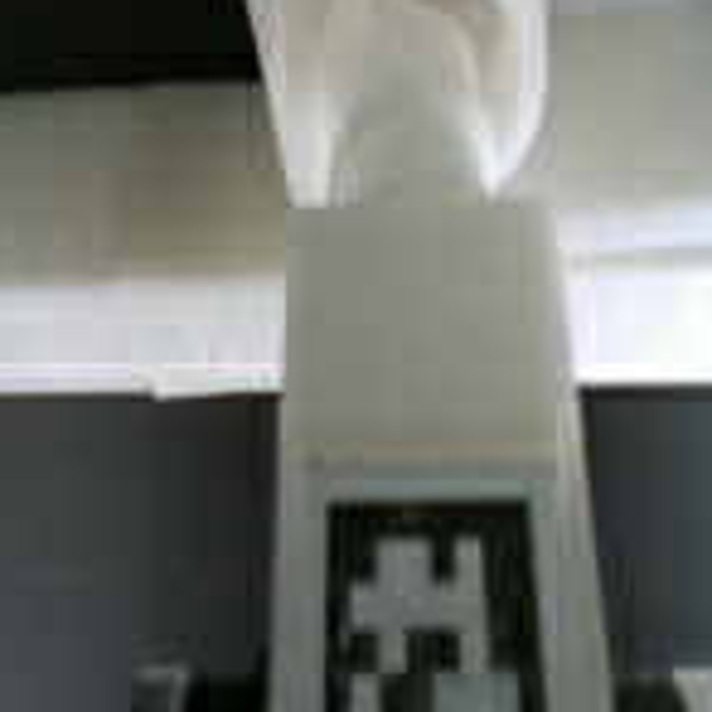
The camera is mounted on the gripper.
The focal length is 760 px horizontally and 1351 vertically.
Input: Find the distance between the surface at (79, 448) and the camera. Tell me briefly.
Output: Somewhere near 23.6 centimetres.
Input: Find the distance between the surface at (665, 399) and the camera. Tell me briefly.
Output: Somewhere near 19.5 centimetres.
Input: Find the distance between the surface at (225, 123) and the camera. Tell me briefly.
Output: Somewhere near 15.6 centimetres.
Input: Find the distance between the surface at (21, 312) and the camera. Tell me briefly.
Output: Somewhere near 15.4 centimetres.
